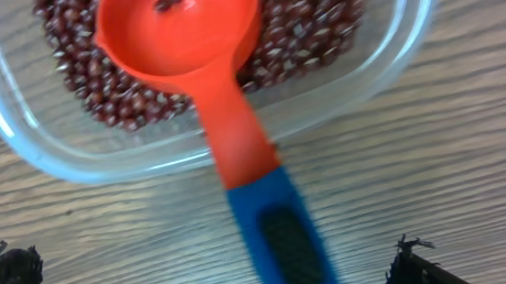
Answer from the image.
> From the wrist cam's point of view, where is the scoop at pixel (182, 46) relative to the gripper's aim, horizontally and vertically?
1.5 cm left, then 4.5 cm up
> How far away along the pointing direction is the scoop at pixel (182, 46) from the gripper fingertips?
7.5 cm
